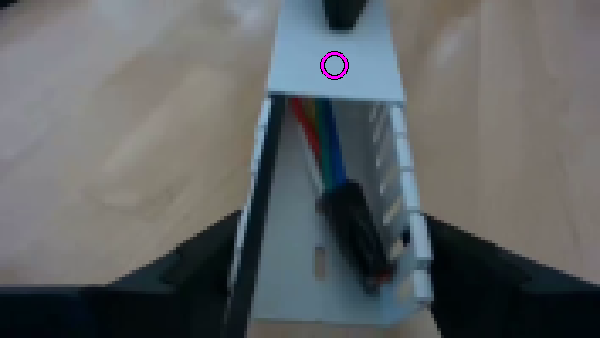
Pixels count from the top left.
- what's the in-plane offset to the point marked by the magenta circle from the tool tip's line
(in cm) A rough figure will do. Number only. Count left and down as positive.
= (0, -5)
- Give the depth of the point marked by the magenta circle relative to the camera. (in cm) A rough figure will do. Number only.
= 11
